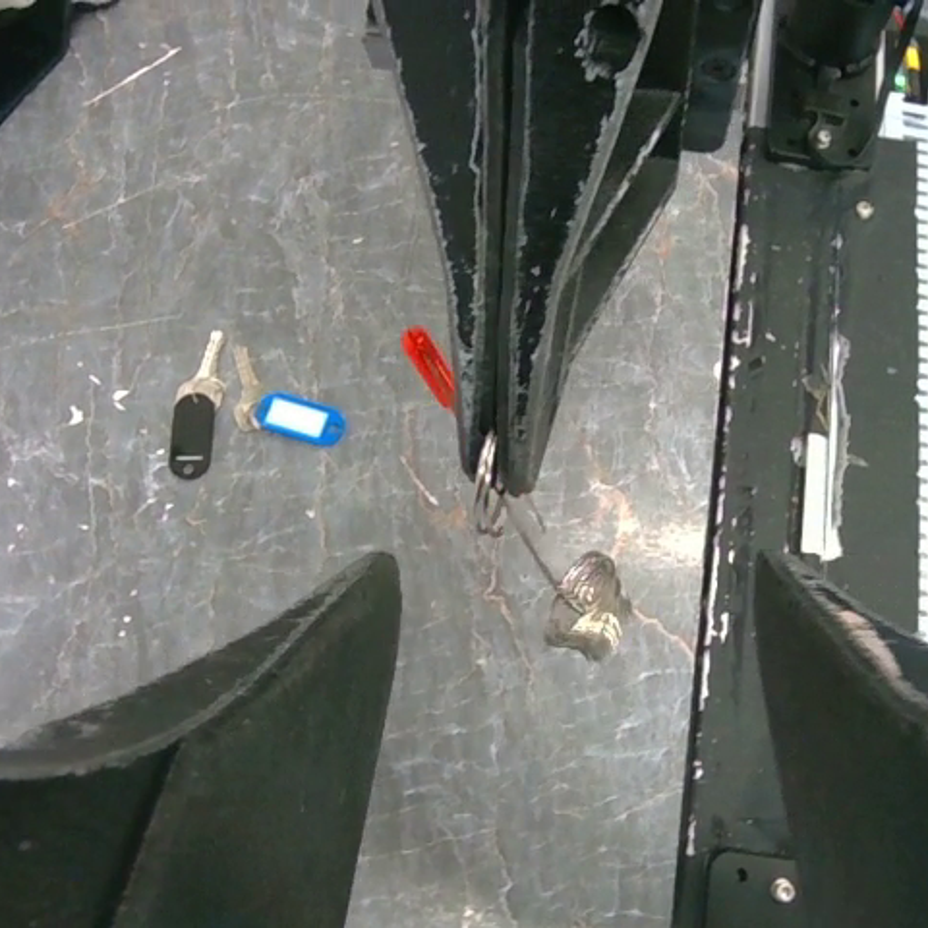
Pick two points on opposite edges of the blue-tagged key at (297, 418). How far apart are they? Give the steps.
Physical size ~ 4.9 cm
Edges: (258, 407), (346, 432)
Size in the image = sqrt((346 - 258)**2 + (432 - 407)**2) = 91 px
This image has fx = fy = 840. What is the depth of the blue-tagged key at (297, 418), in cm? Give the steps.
Distance = focal length * physical size / size in the image = 840 * 4.9 / 91 = 45.2 cm
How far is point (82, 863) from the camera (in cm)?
5.2
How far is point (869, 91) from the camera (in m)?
0.55
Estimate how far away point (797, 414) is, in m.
0.48
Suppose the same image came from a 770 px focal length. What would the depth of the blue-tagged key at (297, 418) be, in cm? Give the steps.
Distance = focal length * physical size / size in the image = 770 * 4.9 / 91 = 41.5 cm
